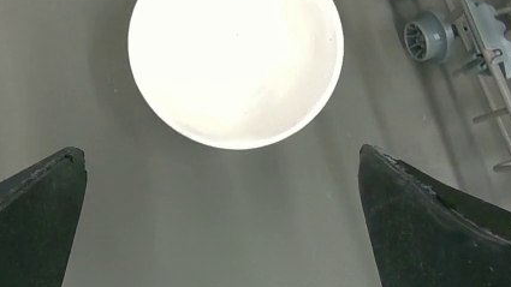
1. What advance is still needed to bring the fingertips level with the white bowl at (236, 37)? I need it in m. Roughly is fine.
0.14
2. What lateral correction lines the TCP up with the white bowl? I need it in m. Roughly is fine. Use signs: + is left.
-0.01
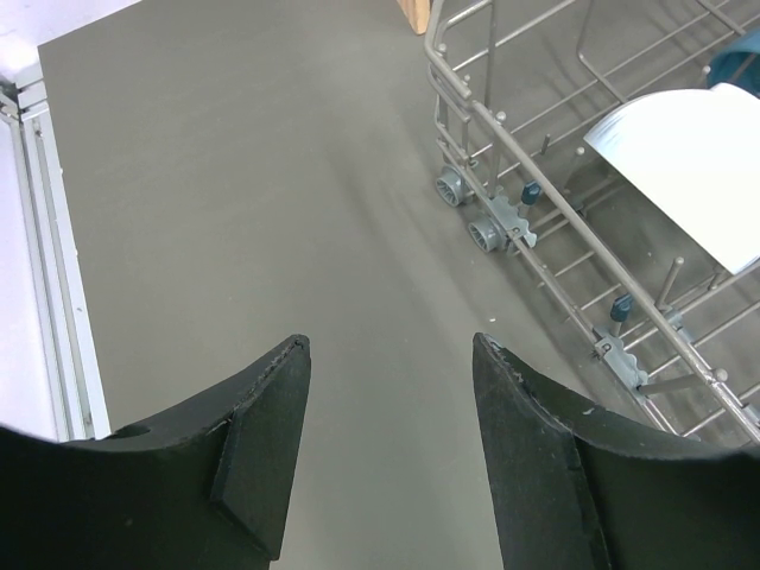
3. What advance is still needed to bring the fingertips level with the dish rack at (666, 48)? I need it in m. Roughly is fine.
0.34
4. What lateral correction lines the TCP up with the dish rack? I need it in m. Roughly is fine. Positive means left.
-0.24
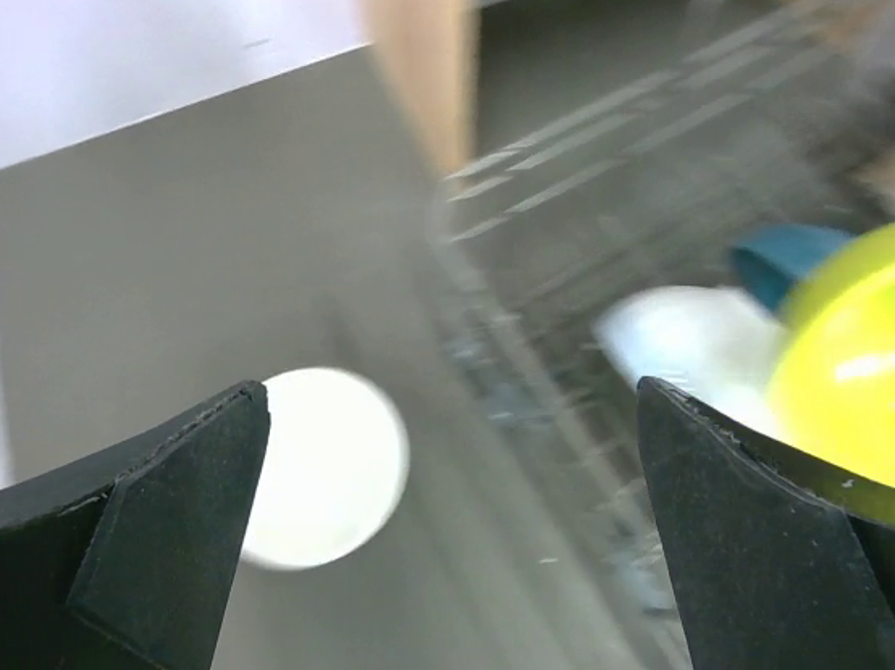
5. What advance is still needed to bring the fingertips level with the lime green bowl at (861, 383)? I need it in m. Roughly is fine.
0.03
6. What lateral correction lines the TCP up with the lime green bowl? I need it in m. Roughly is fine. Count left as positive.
-0.14
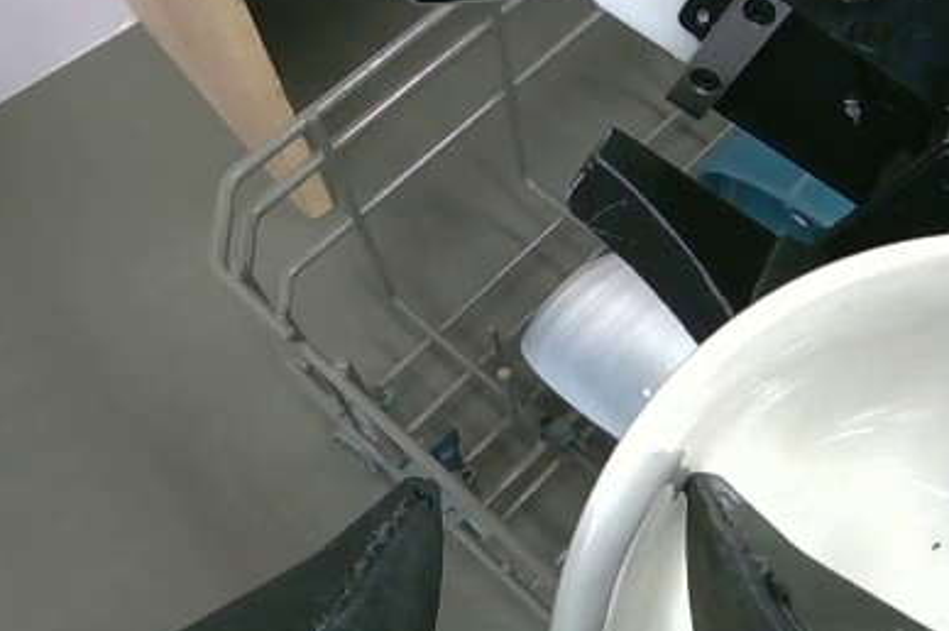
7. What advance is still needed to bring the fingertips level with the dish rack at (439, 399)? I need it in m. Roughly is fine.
0.20
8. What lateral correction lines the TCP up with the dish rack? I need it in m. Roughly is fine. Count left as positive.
0.06
